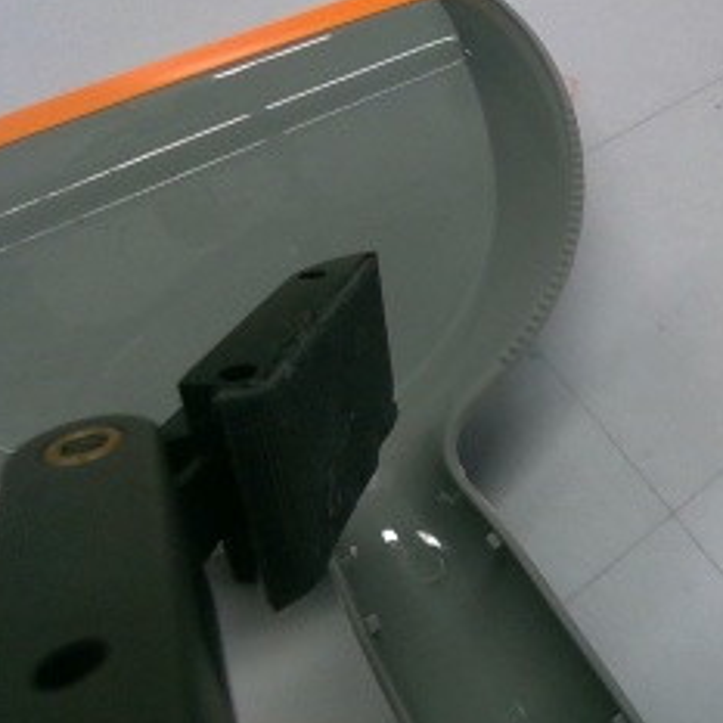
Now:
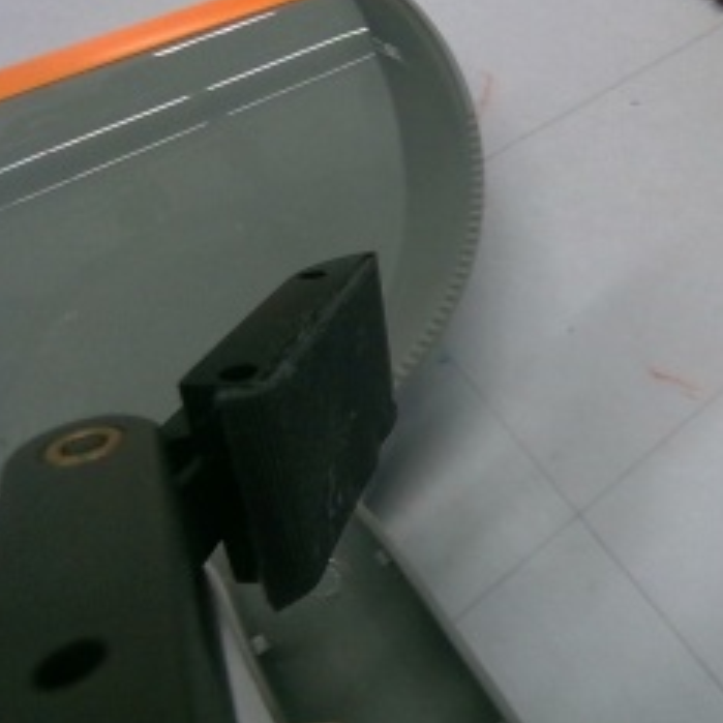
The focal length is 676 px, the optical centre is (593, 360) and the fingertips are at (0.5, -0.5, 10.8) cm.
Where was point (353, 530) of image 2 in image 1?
[455, 516]
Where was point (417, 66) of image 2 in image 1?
[505, 70]
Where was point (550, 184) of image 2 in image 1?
[637, 185]
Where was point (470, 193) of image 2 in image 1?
[569, 194]
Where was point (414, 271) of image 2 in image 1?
[506, 271]
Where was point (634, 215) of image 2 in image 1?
[722, 216]
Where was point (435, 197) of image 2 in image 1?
[526, 197]
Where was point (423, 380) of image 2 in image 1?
[517, 375]
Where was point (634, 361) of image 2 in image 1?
out of view
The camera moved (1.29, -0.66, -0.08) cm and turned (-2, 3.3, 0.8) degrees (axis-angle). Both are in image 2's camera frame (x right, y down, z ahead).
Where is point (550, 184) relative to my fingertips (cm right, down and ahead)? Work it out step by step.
In image 1: (637, 185)
Lens distortion: small
Corrected for the turn = (637, 185) rotated by (2, -3.3, -0.8) degrees = (596, 160)
Parallax in x = 596 - 550 = 46 px
Pixels from centre = 596 - 593 = 3 px
Depth = (focal length · move right - pixels from centre · move ahead) / parallax = (676 · 1.29 - 3 · (-0.08)) / 46 = (872.04 - (-0.24)) / 46 = 872.28 / 46 = 19.0 cm
Right of the camera = (x - centre x) · depth / focal length = (550 - 593) · 19.0 / 676 = -1.2 cm
Down from the camera = (y - centre y) · depth / focal length = (184 - 360) · 19.0 / 676 = -4.9 cm
Offset = (right, down, depth) - fingertips = (-1.2, -4.9, 19.0) - (0.5, -0.5, 10.8) = (-1.7, -4.4, 8.2) cm
If I closed now, would that point be between the fingertips? no
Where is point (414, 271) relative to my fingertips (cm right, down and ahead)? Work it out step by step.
In image 1: (506, 271)
Lens distortion: small
Corrected for the turn = (506, 271) rotated by (2, -3.3, -0.8) degrees = (464, 247)
Parallax in x = 464 - 414 = 50 px
Pixels from centre = 464 - 593 = -129 px
Depth = (focal length · move right - pixels from centre · move ahead) / parallax = (676 · 1.29 - (-129) · (-0.08)) / 50 = (872.04 - 10.32) / 50 = 861.72 / 50 = 17.2 cm
Right of the camera = (x - centre x) · depth / focal length = (414 - 593) · 17.2 / 676 = -4.6 cm
Down from the camera = (y - centre y) · depth / focal length = (271 - 360) · 17.2 / 676 = -2.3 cm
Offset = (right, down, depth) - fingertips = (-4.6, -2.3, 17.2) - (0.5, -0.5, 10.8) = (-5.1, -1.8, 6.4) cm
If I closed now, would that point be between the fingertips? no
